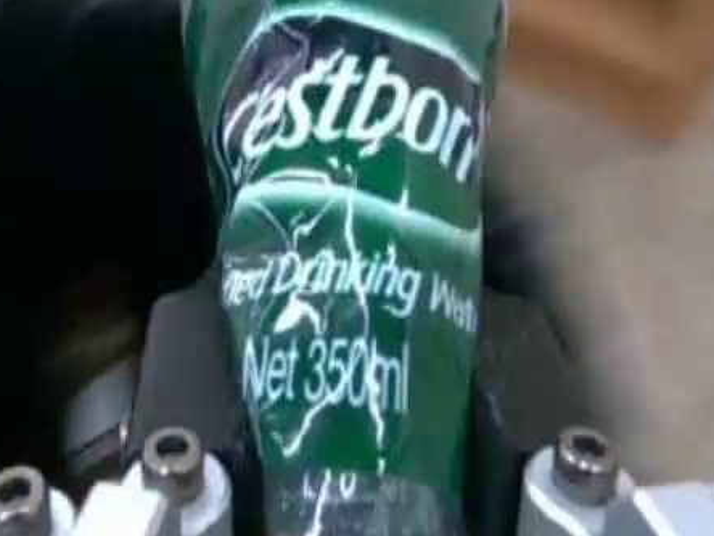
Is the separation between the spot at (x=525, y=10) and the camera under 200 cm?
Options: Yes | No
Yes
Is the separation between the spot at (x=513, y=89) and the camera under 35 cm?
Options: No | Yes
No
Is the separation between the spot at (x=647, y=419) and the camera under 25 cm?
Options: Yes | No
No
